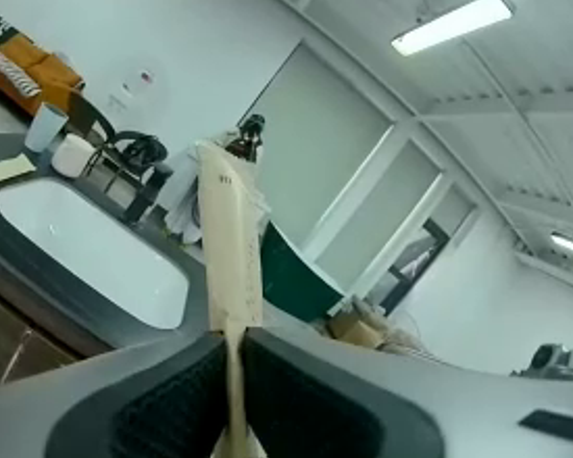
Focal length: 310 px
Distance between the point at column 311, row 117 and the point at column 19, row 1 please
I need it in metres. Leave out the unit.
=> 3.585
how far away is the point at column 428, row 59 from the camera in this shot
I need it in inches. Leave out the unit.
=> 103.4
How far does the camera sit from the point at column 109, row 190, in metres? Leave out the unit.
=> 2.596
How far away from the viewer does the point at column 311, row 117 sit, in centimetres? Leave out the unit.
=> 340.3
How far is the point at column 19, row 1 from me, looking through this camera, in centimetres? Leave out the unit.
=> 207.6
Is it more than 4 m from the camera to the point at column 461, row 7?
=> no
